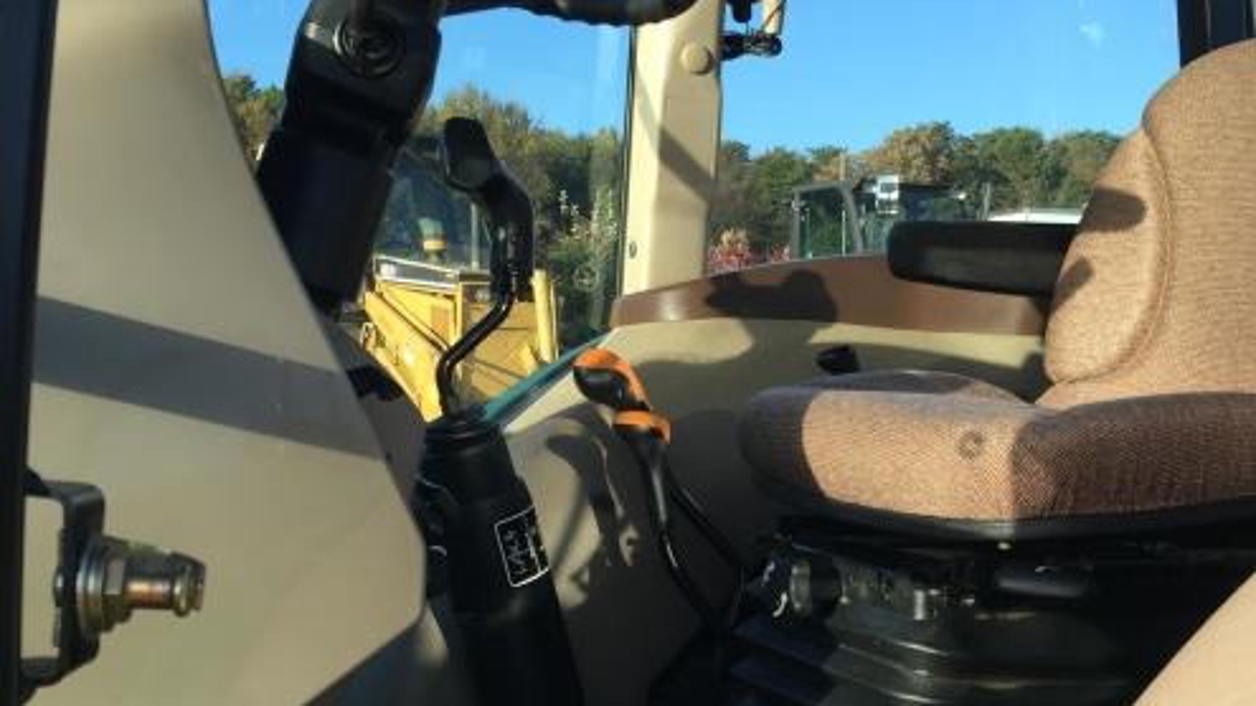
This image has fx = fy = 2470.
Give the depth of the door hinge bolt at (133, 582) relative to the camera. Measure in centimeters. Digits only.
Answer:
112.9
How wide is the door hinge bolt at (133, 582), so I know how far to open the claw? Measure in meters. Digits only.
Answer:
0.034
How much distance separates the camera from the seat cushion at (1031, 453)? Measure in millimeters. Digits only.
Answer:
1873
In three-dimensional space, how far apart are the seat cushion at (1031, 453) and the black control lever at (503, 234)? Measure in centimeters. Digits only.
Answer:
49.5
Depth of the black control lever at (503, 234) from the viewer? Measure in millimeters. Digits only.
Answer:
2061
